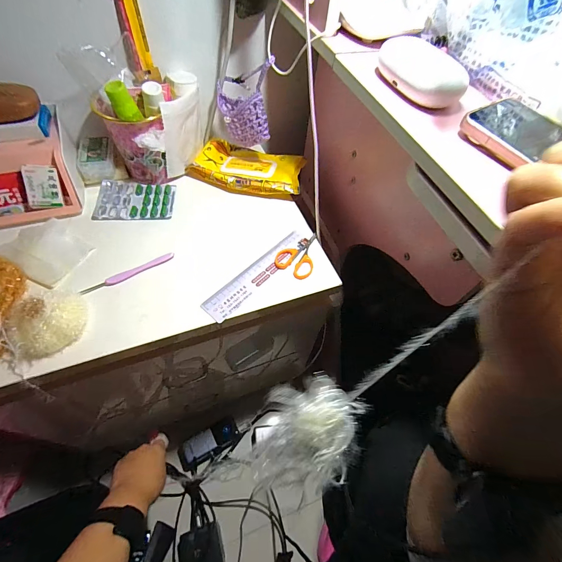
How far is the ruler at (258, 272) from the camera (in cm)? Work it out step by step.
Opposite edges: (208, 315), (302, 239)
Actual span ≈ 17.7 cm
Span in pixels = √((302 - 208)² + (315 - 239)²) = 121 px
Focal length ≈ 300 px
Distance from the camera = focal length · actual span / span in pixels = 300 · 17.7 / 121 = 43.9 cm
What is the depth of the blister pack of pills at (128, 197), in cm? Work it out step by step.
Opposite edges: (96, 200), (174, 200)
Actual span ≈ 13.0 cm
Span in pixels = 174 - 96 = 78 px
Distance from the camera = focal length · actual span / span in pixels = 300 · 13.0 / 78 = 50.0 cm
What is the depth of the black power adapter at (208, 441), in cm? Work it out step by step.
Opposite edges: (180, 462), (236, 425)
Actual span ≈ 15.6 cm
Span in pixels = √((236 - 180)² + (462 - 425)²) = 67 px
Distance from the camera = focal length · actual span / span in pixels = 300 · 15.6 / 67 = 69.9 cm
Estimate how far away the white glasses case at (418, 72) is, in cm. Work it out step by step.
Opposite edges: (381, 45), (459, 100)
Actual span ≈ 9.0 cm
Span in pixels = √((459 - 381)² + (100 - 45)²) = 95 px
Distance from the camera = focal length · actual span / span in pixels = 300 · 9.0 / 95 = 28.4 cm
